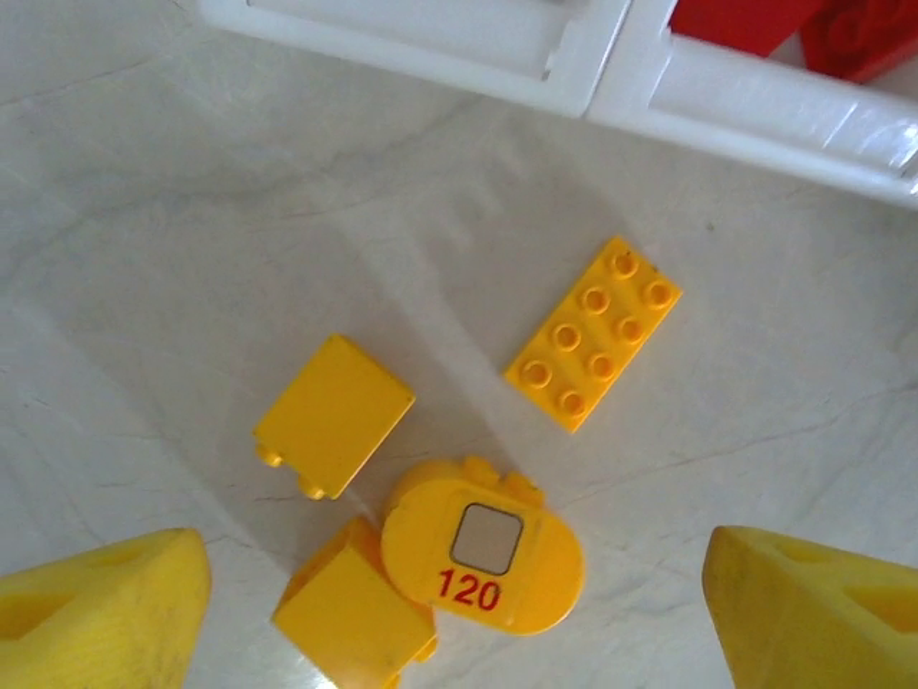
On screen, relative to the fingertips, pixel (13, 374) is higher.
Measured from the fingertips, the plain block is 81 mm away.
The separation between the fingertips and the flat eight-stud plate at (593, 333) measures 118 mm.
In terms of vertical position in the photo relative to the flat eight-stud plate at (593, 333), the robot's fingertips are further down.
